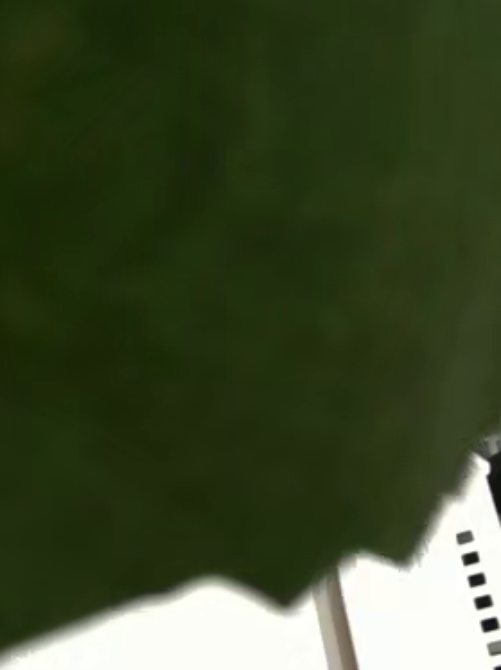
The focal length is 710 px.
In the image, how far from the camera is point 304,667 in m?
0.518

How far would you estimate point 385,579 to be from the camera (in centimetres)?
70.6

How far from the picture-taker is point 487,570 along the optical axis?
2.511 feet

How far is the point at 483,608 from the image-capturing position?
2.465ft

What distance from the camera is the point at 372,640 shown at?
557 millimetres

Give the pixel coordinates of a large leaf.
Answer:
(243,202)

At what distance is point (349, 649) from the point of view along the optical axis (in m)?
0.591

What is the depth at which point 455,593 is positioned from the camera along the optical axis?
0.769 metres

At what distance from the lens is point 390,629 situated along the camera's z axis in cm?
67.0
